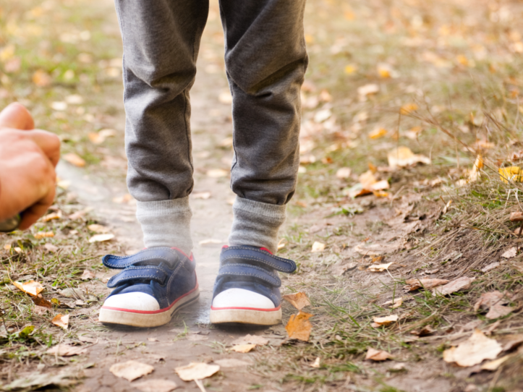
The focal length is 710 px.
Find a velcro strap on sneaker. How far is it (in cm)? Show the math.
Location: (257, 258)
Endpoints: (221, 251), (296, 267)
Apparent span = √((296 − 221)² + (267 − 251)²) = 77 px
Physical span ≈ 8.9 cm
Distance = focal length × physical span / apparent span = 710 × 8.9 / 77 = 82.1 cm
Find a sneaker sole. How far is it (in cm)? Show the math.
Location: (146, 315)
Endpoints: (99, 322), (200, 296)
Apparent span = √((200 − 99)² + (322 − 296)²) = 104 px
Physical span ≈ 11.5 cm
Distance = focal length × physical span / apparent span = 710 × 11.5 / 104 = 78.5 cm
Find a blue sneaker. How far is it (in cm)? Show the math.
Location: (148, 286)
Endpoints: (99, 311), (194, 264)
Apparent span = √((194 − 99)² + (311 − 264)²) = 106 px
Physical span ≈ 12.2 cm
Distance = focal length × physical span / apparent span = 710 × 12.2 / 106 = 81.7 cm
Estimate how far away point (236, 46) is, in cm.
76.7
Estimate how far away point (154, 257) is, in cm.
82.3
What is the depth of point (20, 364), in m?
0.72
